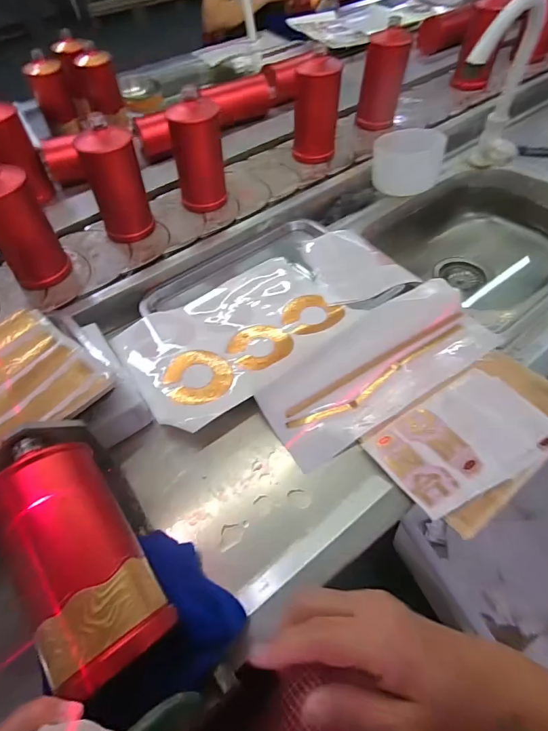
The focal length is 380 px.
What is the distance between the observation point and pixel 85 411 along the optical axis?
1.336ft

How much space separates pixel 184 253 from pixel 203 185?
0.139 metres

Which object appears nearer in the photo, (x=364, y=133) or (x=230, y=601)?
(x=230, y=601)

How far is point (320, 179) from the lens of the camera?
746 mm

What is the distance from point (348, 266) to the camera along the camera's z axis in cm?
62.7

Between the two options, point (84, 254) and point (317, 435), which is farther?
point (84, 254)

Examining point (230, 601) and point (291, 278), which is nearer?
point (230, 601)

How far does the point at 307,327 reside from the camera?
1.776 ft

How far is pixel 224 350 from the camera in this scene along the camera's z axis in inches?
20.50

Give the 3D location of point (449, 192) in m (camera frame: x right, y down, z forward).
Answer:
(0.341, -0.341, 0.763)

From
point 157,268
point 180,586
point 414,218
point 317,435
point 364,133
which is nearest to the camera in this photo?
point 180,586

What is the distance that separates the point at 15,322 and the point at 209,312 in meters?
0.270

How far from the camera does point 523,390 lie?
48.1 cm

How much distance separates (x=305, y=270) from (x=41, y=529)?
1.661 ft

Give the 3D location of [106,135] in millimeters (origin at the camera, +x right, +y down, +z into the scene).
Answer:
(-251, -344, 534)

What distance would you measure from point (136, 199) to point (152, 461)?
437 mm

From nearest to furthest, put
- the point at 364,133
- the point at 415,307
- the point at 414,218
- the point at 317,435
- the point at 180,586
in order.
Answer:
the point at 180,586, the point at 317,435, the point at 415,307, the point at 414,218, the point at 364,133

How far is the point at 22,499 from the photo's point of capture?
0.913 feet

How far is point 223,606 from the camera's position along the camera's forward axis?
32.4 centimetres

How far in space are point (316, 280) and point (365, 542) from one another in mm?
388

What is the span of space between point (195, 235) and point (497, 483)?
1.850 ft

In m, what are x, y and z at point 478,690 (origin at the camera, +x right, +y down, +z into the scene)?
(0.113, 0.182, 0.236)

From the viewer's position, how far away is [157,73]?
1.198m
